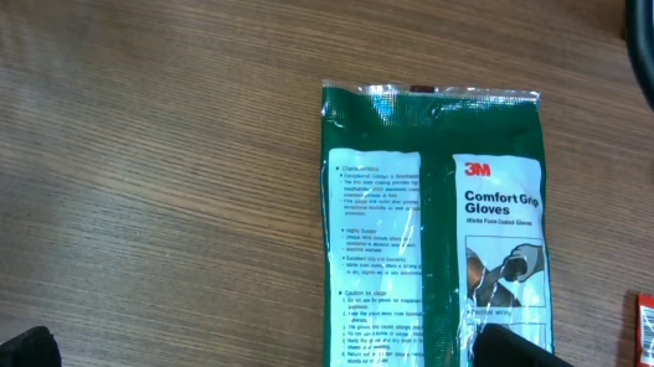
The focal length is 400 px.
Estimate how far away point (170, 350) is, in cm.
22.3
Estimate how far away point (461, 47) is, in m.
0.255
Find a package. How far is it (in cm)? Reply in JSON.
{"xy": [434, 174], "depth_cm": 23.0}
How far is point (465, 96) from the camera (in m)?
0.249
